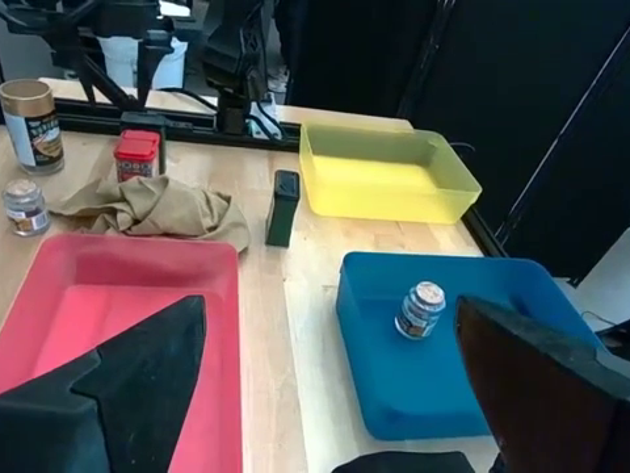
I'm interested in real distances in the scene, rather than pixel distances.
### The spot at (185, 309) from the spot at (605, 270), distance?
257 centimetres.

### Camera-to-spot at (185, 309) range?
9 centimetres.

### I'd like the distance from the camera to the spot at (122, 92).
63 centimetres.

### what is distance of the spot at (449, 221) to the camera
66 centimetres.

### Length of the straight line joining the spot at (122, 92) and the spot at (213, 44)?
16 centimetres.

